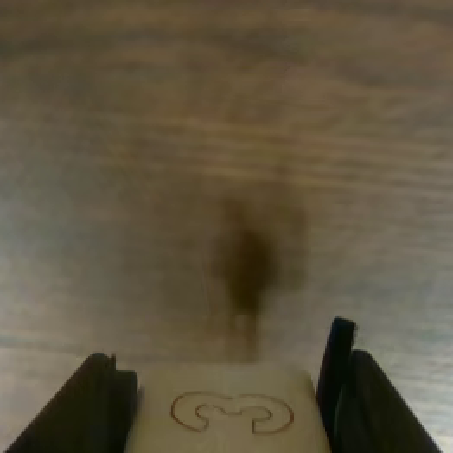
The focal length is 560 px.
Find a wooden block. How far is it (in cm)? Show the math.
Position in the image: (225, 436)
Edge pixels: (132, 429), (322, 429)
Span in the image = 322 - 132 = 190 px
Real span: about 2.8 cm
Depth = focal length * real span / span in the image = 560 * 2.8 / 190 = 8.3 cm
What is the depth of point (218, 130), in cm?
10.8
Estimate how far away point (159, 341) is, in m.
0.12
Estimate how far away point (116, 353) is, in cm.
12.2
